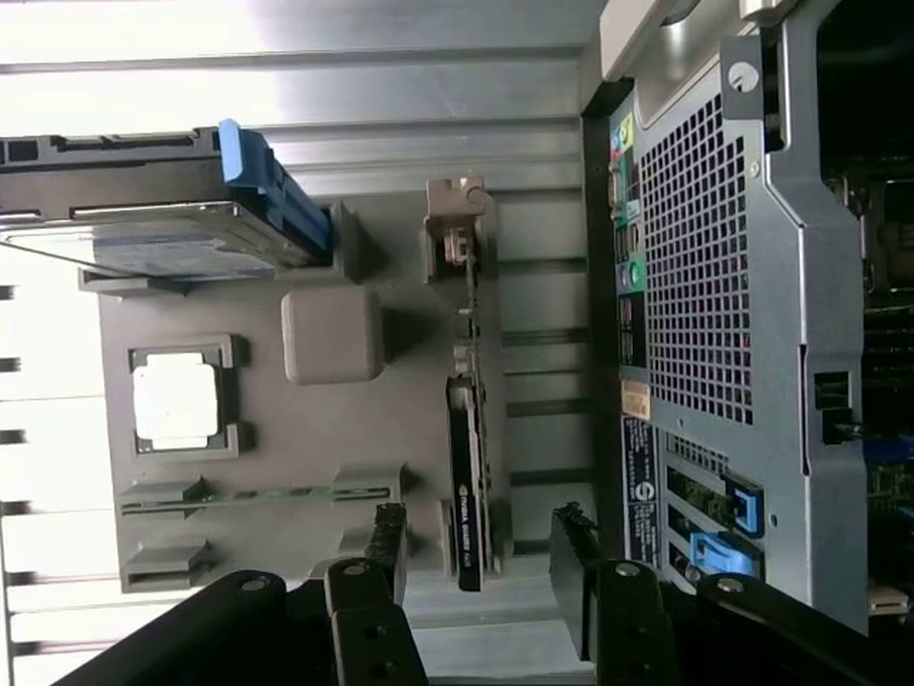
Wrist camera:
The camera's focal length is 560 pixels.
- How far should the jaws open to grab the grey block seen at (332, 325)?
- 29 millimeters.
